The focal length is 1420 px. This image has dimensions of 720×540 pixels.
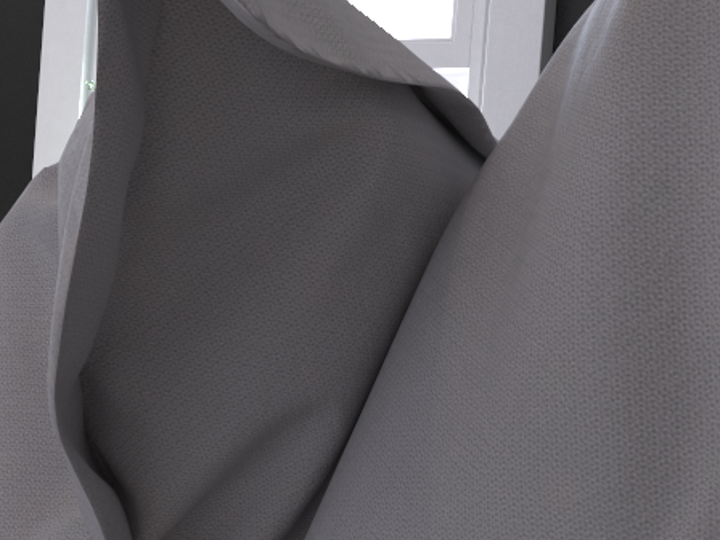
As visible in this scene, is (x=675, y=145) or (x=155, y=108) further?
(x=155, y=108)

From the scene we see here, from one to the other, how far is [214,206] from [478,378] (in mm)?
138

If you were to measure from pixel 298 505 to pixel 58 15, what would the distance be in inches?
189

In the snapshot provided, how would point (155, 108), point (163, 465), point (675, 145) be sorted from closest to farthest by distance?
1. point (675, 145)
2. point (155, 108)
3. point (163, 465)

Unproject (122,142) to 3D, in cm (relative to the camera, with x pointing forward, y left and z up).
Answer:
(52, 8, 5)

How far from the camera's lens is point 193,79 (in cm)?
56

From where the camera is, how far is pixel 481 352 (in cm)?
55

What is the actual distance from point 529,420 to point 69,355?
18 centimetres

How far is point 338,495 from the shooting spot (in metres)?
0.60

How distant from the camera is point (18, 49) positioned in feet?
17.8

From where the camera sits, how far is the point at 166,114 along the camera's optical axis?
1.87ft

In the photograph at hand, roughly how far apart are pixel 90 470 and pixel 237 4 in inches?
8.8

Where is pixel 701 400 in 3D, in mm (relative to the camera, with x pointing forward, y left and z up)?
(484, -116, -45)

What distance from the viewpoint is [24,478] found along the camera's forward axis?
2.17 ft

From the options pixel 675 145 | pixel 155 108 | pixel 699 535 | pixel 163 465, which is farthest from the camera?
pixel 163 465

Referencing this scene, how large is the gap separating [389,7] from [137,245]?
4.28m

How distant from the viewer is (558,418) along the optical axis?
0.50 m

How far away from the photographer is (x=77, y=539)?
632mm

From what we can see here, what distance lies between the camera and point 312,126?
0.59 metres

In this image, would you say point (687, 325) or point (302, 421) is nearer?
point (687, 325)

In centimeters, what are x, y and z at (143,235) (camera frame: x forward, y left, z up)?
(60, 9, 1)

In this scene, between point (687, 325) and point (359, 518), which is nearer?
point (687, 325)

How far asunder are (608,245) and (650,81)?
0.20 feet
